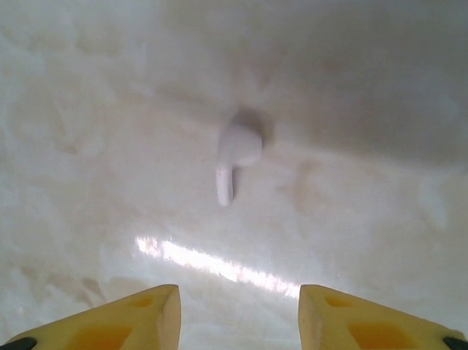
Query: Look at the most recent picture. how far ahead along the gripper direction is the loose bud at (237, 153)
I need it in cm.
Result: 5.6
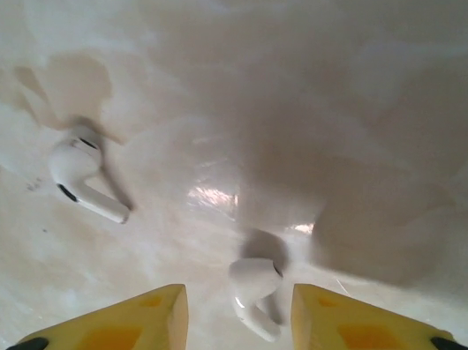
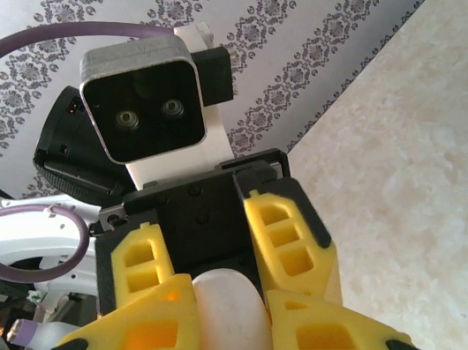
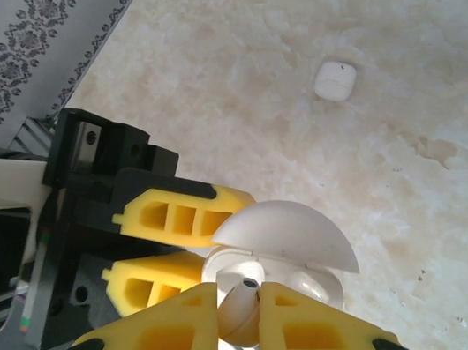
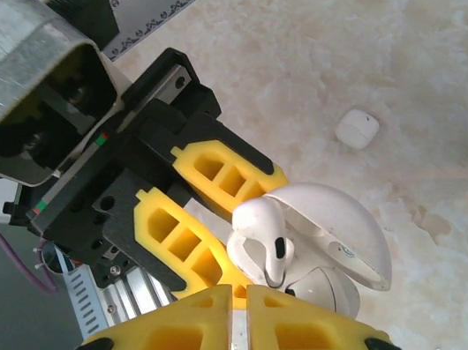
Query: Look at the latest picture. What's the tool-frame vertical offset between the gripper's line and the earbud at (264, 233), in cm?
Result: 1.0 up
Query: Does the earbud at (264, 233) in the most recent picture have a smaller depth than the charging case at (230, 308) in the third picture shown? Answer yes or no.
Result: no
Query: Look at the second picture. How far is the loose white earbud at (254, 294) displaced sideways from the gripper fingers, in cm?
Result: 0.4 right
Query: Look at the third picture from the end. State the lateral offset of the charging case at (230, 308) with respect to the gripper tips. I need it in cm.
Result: 0.2 left
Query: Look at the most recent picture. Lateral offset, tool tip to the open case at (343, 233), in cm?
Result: 3.1 right
